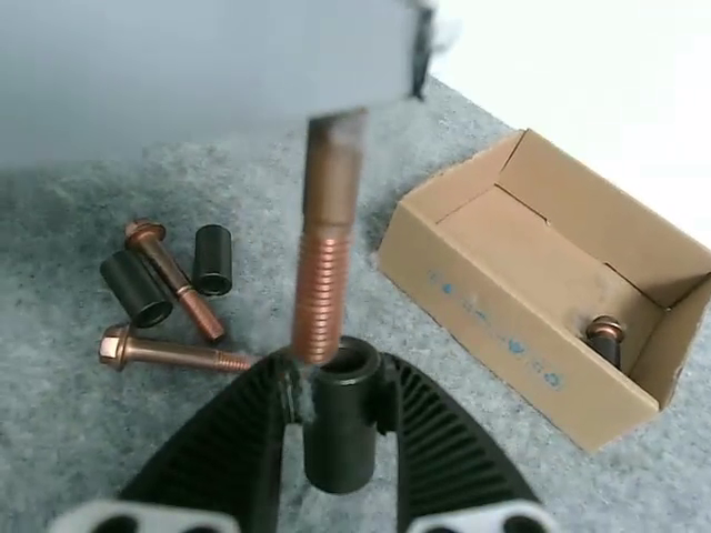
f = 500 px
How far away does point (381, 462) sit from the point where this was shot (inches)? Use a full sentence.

The camera sees point (381, 462) at a depth of 8.8 inches.

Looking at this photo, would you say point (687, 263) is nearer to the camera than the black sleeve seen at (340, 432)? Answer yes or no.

no

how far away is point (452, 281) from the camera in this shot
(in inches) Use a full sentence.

Point (452, 281) has a depth from the camera of 10.4 inches.

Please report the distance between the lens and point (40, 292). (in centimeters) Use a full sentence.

The distance from the camera to point (40, 292) is 22.4 centimeters.

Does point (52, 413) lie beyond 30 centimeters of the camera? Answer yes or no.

no

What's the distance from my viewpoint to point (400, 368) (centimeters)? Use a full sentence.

Seen from the camera, point (400, 368) lies at a depth of 11.9 centimeters.

